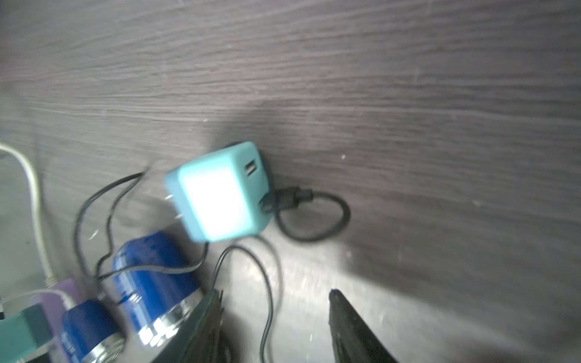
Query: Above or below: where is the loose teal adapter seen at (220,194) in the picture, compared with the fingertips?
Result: above
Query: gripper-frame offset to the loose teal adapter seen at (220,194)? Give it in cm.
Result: left by 2.9 centimetres, up by 4.1 centimetres and forward by 2.0 centimetres
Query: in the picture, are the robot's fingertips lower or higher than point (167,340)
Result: higher
